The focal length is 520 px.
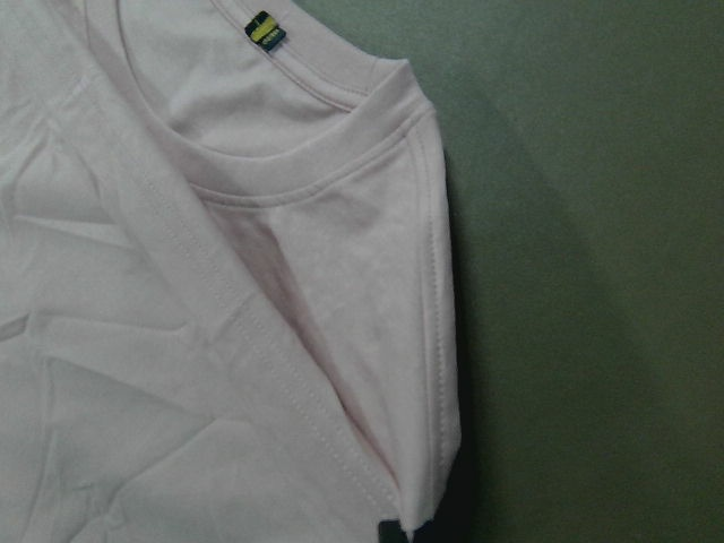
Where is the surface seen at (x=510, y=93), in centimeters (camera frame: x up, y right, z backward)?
(6.7, 5.6, -19.9)

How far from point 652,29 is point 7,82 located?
0.939 ft

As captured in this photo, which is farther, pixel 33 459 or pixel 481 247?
pixel 33 459

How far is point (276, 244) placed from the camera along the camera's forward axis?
0.713 ft

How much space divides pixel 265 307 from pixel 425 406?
0.075 metres

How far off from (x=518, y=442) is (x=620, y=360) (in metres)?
0.047

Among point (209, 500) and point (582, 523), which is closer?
point (582, 523)

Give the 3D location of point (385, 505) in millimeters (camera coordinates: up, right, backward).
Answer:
(-80, 7, -178)

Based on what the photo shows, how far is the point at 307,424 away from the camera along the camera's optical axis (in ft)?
0.646

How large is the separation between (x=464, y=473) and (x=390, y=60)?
16.2 cm

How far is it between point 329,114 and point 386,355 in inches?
3.90

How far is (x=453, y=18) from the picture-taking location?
0.674ft

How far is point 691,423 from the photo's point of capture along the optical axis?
0.592 ft

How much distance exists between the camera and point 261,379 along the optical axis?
0.207 meters

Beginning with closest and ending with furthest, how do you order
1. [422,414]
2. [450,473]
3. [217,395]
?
[422,414] < [450,473] < [217,395]

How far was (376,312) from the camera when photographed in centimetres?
19.9

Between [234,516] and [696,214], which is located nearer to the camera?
[696,214]

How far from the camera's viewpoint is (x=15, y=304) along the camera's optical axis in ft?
0.797

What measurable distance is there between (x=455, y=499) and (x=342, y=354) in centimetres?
6.8

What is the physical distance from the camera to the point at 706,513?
0.584ft

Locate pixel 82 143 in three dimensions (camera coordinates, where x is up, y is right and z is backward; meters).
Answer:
(0.057, -0.127, -0.237)

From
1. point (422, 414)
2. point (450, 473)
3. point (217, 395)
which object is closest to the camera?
point (422, 414)

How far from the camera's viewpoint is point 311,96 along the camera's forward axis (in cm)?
21.4
